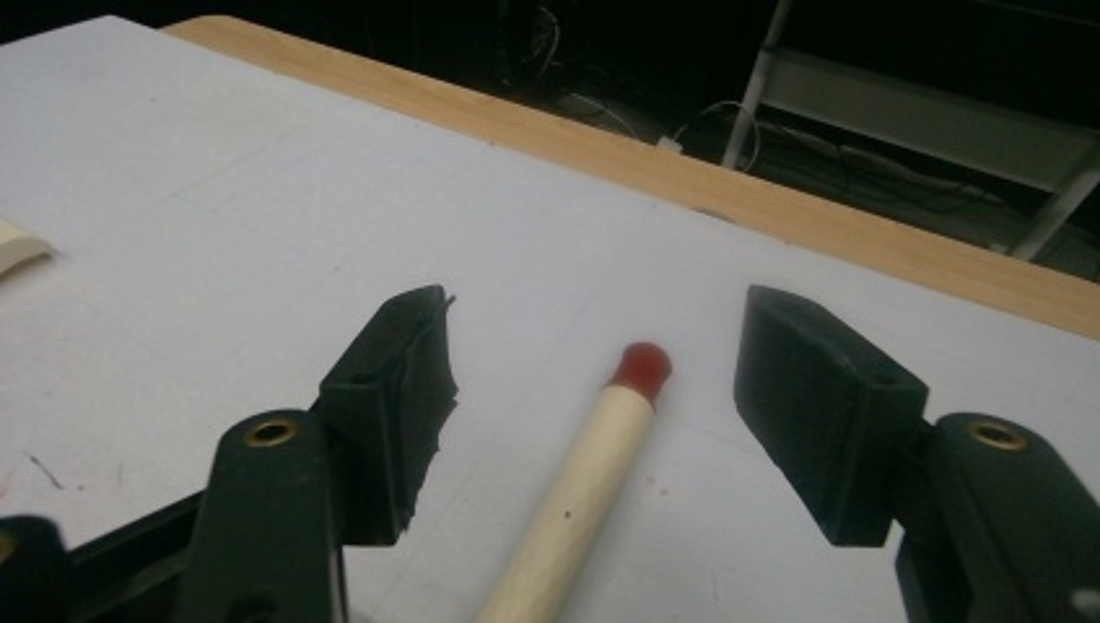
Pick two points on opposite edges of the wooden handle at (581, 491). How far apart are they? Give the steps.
Real size ≈ 2.0 cm
Endpoints: (555, 477), (610, 508)
Size in pixels = √((610 - 555)² + (508 - 477)²) = 63 px
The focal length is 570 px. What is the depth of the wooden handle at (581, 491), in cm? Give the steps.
Depth = focal length · real size / size in pixels = 570 · 2.0 / 63 = 18.1 cm
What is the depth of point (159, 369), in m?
0.234
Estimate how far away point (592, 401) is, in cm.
23.9
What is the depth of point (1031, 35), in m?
1.168
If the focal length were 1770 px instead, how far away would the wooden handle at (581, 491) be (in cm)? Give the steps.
Depth = focal length · real size / size in pixels = 1770 · 2.0 / 63 = 56.2 cm
